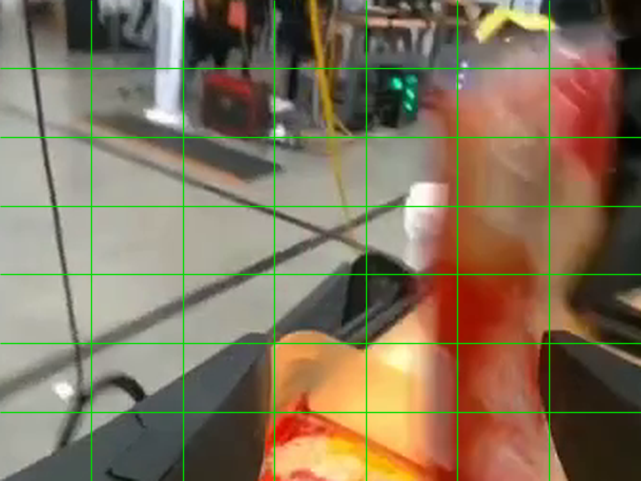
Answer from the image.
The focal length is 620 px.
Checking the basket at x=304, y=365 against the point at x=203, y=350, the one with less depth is the basket at x=304, y=365.
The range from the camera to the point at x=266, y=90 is thirteen feet.
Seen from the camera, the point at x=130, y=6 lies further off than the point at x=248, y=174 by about five feet.
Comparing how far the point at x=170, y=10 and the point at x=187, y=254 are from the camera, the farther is the point at x=170, y=10.
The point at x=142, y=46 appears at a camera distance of seventeen feet.
